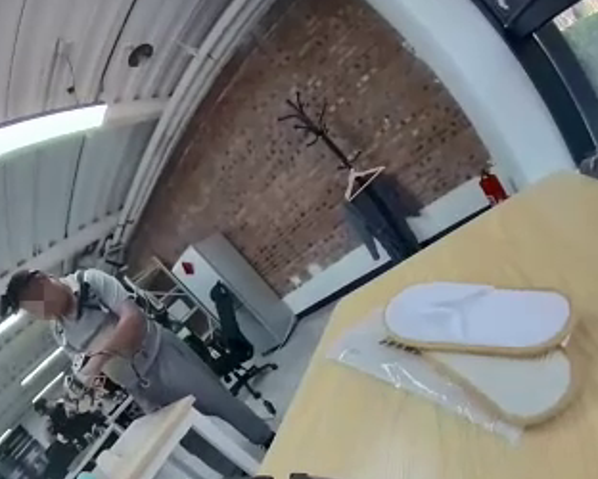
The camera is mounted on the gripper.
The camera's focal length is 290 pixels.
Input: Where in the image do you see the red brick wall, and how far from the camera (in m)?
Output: column 338, row 98, 2.56 metres
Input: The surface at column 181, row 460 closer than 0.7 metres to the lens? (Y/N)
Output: N.
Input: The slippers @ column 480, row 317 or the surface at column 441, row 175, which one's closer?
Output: slippers @ column 480, row 317
